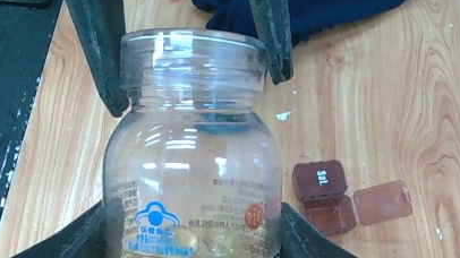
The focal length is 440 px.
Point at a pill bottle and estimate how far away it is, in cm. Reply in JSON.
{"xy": [193, 174], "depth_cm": 10.4}
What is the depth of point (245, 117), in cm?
11.4
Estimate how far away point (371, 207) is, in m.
0.33
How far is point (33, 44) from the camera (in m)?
0.42
